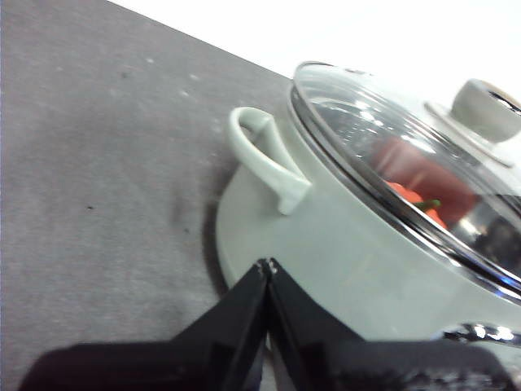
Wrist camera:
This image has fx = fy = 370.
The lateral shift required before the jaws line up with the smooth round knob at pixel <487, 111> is 5.2 inches to the right.
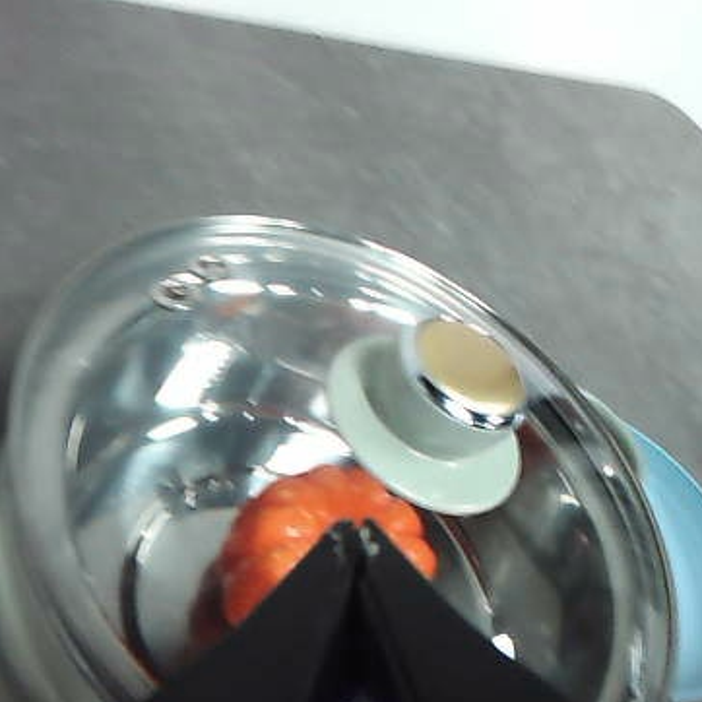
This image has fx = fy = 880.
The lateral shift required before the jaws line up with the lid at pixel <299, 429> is 0.9 inches to the left.
